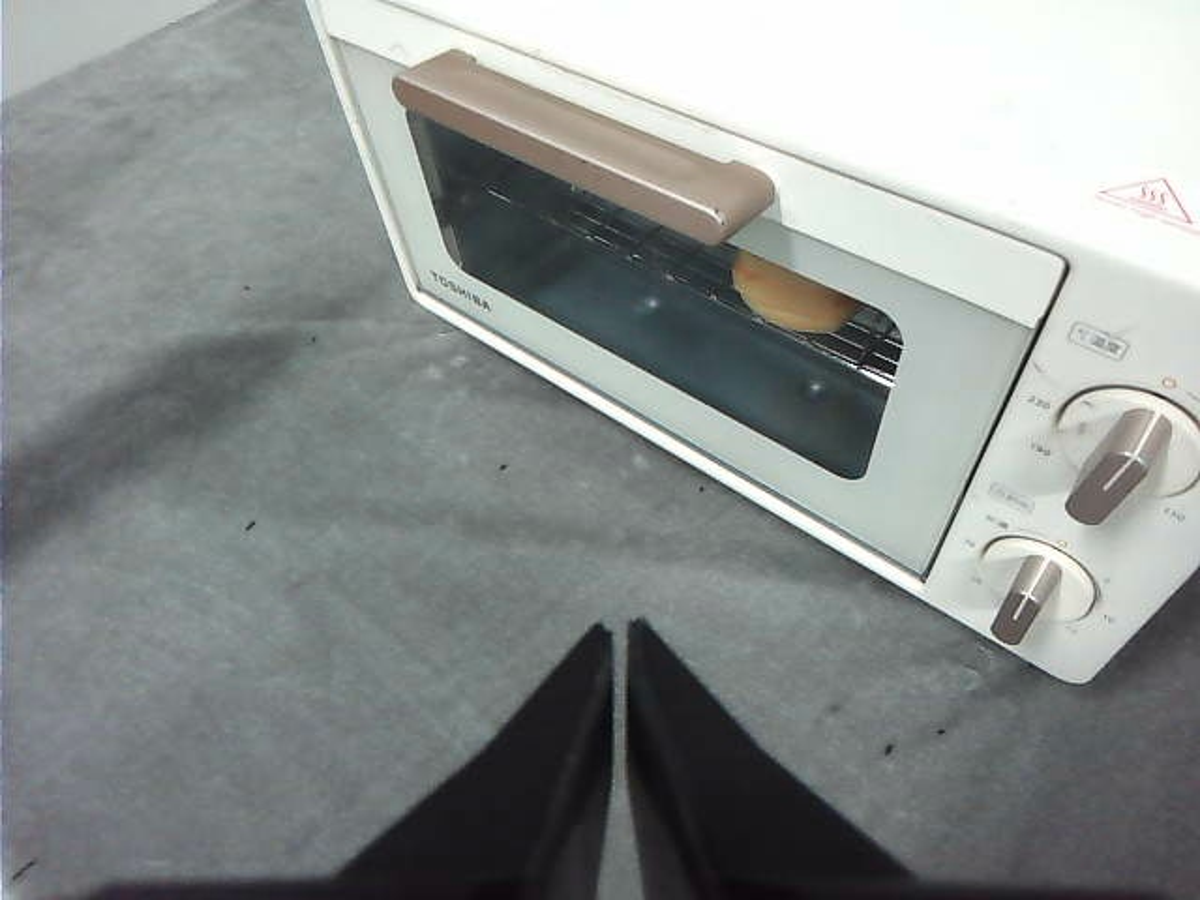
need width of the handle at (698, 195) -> 2.3 centimeters
